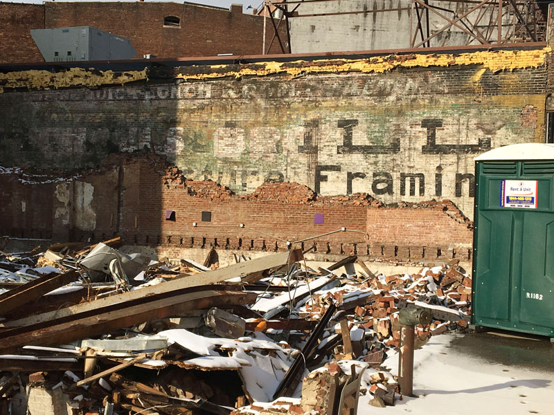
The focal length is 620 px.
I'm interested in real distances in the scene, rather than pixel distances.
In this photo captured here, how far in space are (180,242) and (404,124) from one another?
21.9 feet

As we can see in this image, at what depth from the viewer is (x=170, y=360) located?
7.37m

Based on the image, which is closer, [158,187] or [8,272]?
[8,272]

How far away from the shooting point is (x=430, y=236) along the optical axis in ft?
48.0

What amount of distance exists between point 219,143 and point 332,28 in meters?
15.2

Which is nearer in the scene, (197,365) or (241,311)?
(197,365)

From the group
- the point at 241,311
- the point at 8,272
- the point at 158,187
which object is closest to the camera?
the point at 241,311

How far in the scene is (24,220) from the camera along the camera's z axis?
18.0 m

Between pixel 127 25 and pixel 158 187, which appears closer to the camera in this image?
pixel 158 187

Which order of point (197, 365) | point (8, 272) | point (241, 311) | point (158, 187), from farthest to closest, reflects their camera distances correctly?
point (158, 187) → point (8, 272) → point (241, 311) → point (197, 365)

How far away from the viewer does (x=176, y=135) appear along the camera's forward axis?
54.7ft

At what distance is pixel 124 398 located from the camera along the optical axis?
712cm

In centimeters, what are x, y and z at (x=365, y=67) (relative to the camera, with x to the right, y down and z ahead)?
(218, -346, 1520)

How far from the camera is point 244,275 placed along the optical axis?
41.3 ft

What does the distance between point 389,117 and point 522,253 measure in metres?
7.41

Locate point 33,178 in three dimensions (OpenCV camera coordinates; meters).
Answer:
(-7.07, -0.83, 17.91)

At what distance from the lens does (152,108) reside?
16.9 metres

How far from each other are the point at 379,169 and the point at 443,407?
9749 millimetres

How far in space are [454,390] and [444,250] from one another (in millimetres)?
8523

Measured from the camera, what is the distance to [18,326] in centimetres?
866

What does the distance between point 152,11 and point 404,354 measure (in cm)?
2504

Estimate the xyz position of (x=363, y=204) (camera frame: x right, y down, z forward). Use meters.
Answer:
(2.12, -0.08, 15.13)

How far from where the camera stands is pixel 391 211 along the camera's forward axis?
14938 mm
